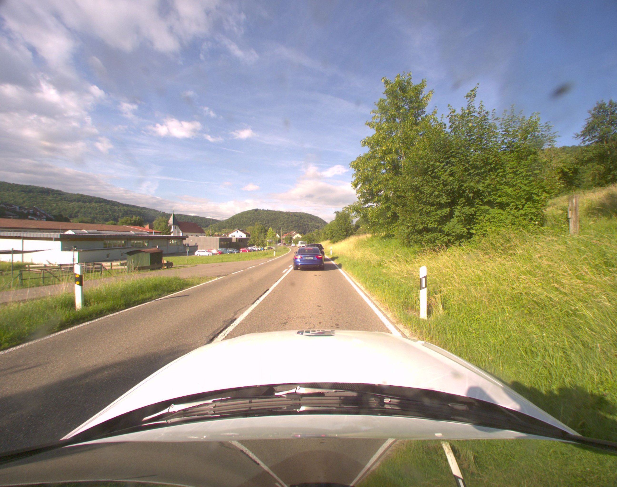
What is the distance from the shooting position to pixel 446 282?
6114mm

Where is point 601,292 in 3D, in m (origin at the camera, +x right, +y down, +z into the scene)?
(3.93, 0.68, 3.15)

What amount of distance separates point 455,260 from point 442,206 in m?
6.78

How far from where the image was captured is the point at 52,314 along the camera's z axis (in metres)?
4.54

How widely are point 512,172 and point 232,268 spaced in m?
16.3

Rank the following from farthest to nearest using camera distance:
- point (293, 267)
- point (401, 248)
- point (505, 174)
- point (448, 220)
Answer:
point (401, 248) > point (293, 267) > point (448, 220) > point (505, 174)

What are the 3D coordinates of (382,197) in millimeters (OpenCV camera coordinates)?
(5325, -3360, 17688)

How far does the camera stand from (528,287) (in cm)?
423

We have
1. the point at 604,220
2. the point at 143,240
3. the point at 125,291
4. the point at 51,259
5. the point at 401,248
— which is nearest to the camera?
the point at 125,291

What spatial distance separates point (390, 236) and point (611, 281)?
1815 centimetres

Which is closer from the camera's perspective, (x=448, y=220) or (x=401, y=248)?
(x=448, y=220)

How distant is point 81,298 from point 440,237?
51.2 feet

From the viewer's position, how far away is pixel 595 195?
10.7 metres

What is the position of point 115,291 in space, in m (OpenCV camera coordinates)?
(-5.36, 1.32, 6.27)

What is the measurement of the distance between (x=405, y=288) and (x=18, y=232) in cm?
6710

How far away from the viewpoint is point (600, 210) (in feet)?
30.7

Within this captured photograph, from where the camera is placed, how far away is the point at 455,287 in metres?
5.65

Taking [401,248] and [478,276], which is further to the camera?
[401,248]

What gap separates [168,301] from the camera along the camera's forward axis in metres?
6.19

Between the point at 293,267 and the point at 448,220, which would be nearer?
the point at 448,220

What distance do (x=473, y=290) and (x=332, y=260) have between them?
16.3 meters

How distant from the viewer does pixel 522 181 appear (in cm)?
977

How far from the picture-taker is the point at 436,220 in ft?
38.8
